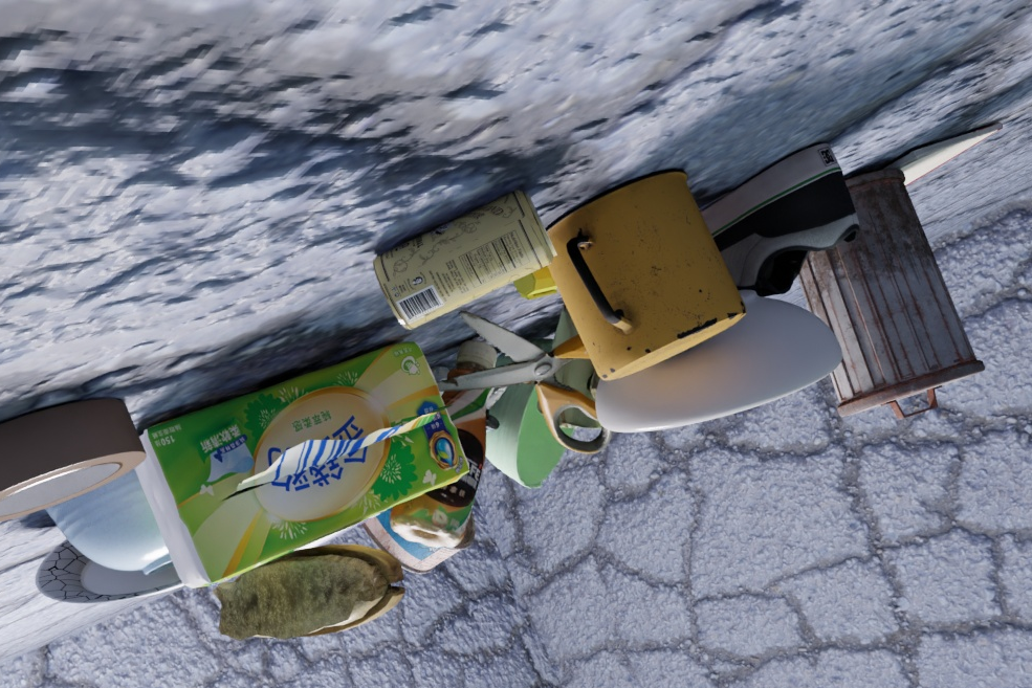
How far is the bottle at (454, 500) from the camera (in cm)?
76.5
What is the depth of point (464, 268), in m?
0.436
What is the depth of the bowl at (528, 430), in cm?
94.5
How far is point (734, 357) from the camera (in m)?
0.648
